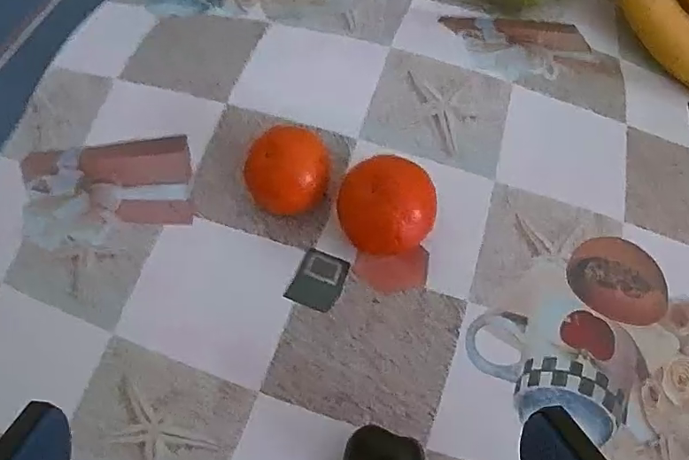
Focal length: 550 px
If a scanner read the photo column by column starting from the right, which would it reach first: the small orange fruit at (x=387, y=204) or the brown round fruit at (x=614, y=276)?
The brown round fruit

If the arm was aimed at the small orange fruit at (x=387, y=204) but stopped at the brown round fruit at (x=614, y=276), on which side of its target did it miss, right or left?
Right

